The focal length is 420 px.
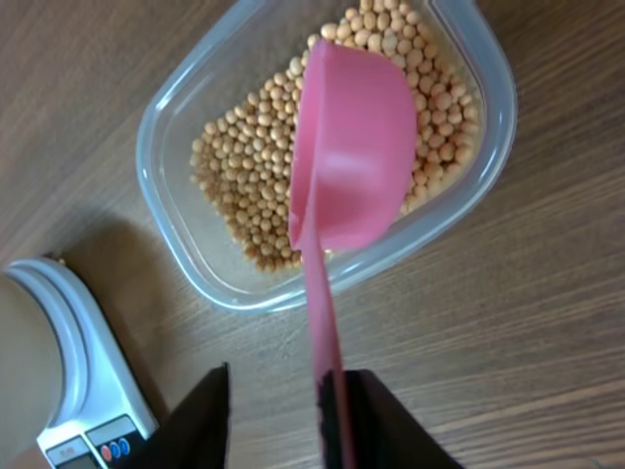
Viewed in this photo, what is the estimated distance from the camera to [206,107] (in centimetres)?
20.8

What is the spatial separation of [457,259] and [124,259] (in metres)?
0.246

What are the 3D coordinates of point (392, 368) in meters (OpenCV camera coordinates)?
(0.045, 0.076, 0.243)

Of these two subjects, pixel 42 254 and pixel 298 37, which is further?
pixel 42 254

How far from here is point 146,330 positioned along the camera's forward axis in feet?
1.067

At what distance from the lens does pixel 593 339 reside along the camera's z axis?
7.86 inches

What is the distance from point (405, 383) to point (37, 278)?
0.941 feet

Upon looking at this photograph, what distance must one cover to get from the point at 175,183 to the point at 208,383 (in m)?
0.152

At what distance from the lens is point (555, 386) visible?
20.9cm

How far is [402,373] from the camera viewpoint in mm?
241

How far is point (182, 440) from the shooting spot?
0.200 ft

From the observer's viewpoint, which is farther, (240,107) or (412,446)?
(240,107)

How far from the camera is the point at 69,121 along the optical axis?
328 millimetres

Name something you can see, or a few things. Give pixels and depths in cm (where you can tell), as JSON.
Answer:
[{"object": "beans", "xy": [245, 170], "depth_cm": 22.6}, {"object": "clear tub", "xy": [160, 142]}, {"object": "pink scoop", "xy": [356, 142]}]

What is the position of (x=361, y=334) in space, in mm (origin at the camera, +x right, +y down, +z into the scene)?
(28, 58, 248)

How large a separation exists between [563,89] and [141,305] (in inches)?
11.95

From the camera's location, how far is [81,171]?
33.1 cm
